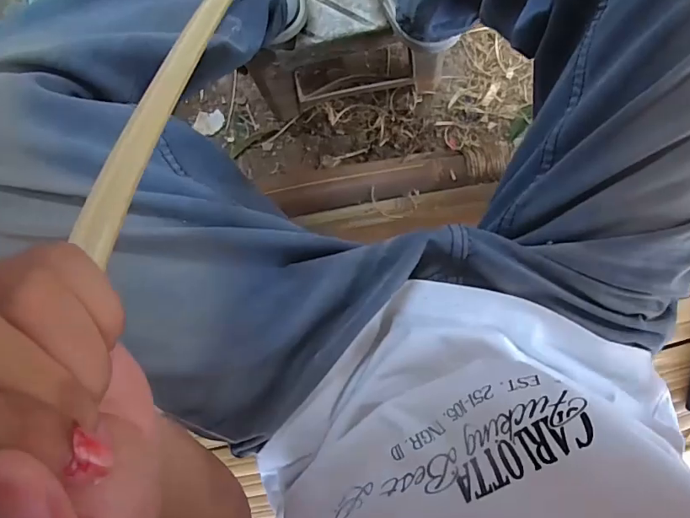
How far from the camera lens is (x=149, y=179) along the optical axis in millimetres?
292

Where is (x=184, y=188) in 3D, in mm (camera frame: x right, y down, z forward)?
(-99, -44, 305)

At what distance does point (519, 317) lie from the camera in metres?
0.32

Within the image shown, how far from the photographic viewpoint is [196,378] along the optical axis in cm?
29.4

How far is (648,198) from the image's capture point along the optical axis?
248 mm

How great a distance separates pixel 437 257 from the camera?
0.33 metres

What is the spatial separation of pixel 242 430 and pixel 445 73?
91.4 centimetres

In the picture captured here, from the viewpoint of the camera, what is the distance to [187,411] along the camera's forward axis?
300mm

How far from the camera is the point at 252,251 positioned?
1.001ft

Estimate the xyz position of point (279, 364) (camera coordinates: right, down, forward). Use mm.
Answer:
(-42, 64, 315)

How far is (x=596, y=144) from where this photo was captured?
252mm

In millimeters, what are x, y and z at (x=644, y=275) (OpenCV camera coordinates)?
(177, 7, 273)

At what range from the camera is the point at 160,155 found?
30.2cm
